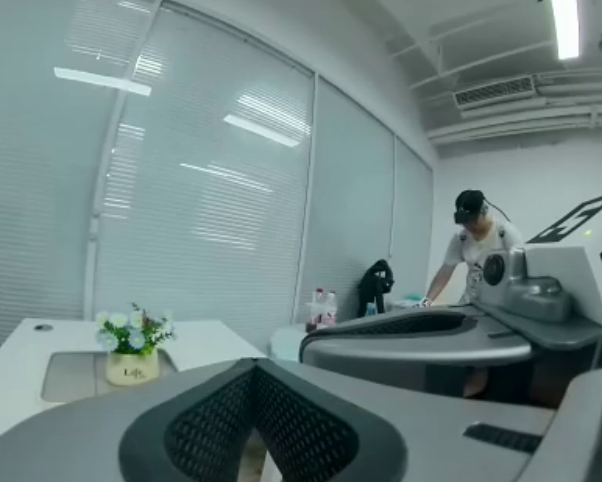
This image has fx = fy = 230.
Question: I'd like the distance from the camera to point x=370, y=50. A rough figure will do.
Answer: The camera is 7 feet from point x=370, y=50.

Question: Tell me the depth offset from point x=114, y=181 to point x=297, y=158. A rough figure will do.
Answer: I'd say 2 feet.

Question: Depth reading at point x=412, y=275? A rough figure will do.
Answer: Estimated at 9 feet.

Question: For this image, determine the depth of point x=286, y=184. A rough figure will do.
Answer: It's about 4 feet away.

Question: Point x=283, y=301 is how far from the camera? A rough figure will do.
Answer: Somewhere near 5 feet.

